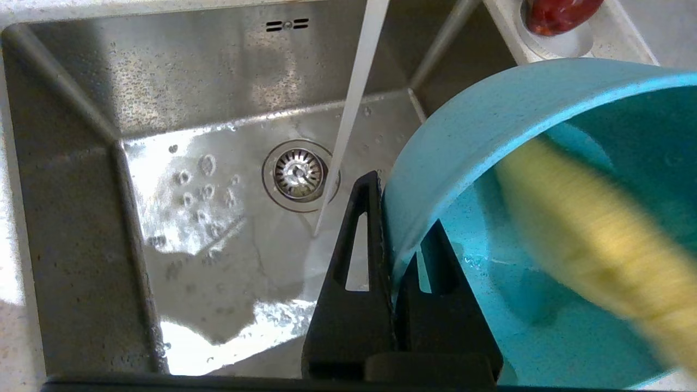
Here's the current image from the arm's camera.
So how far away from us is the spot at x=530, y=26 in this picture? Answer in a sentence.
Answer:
The spot at x=530, y=26 has a depth from the camera of 38.6 cm.
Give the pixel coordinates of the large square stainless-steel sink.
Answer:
x=164, y=120
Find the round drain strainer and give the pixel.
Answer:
x=299, y=173
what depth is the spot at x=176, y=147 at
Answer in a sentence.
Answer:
From the lens, the spot at x=176, y=147 is about 49.4 cm away.
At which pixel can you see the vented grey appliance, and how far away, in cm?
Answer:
I'd need a view that shows the vented grey appliance, and this one doesn't.
